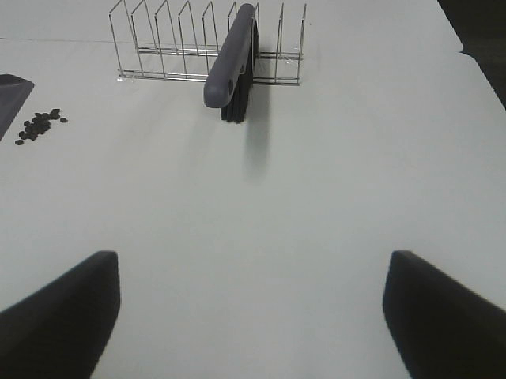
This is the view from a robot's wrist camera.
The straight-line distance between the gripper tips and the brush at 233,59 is 38.0 centimetres.
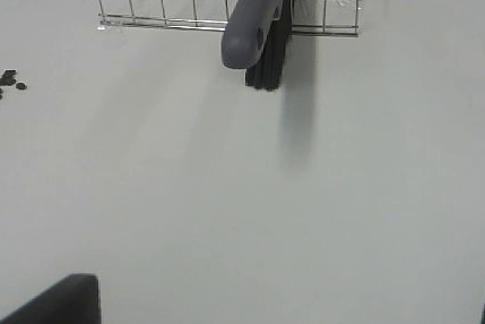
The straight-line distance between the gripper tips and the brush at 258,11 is 35.2 centimetres.
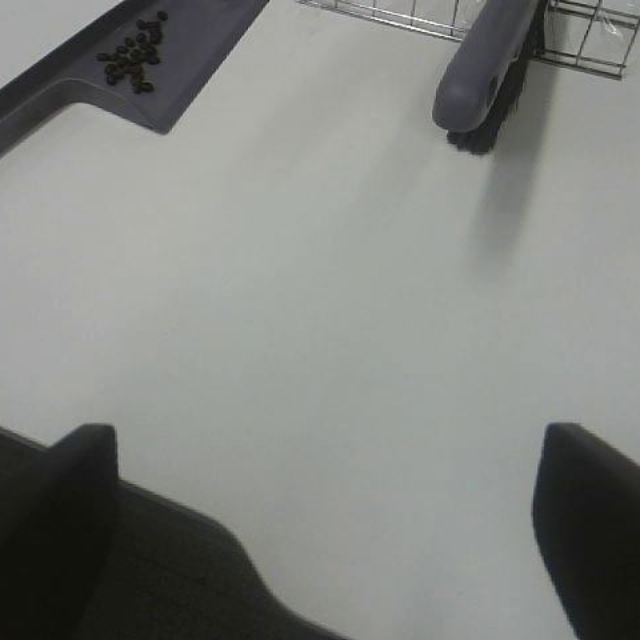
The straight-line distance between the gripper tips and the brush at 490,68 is 29.3 centimetres.
